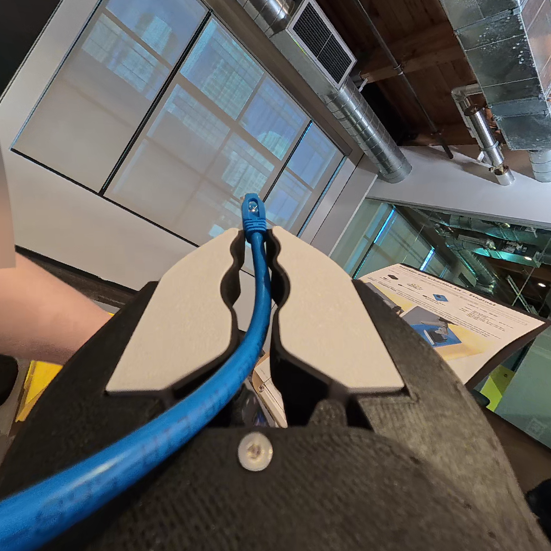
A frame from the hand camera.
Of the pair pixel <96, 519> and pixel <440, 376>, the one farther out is pixel <440, 376>.
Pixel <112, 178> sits 2.6 metres from the camera.
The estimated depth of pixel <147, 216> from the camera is 2.9 metres.
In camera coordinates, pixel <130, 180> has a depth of 2.7 metres.
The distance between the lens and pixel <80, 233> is 2.6 metres.
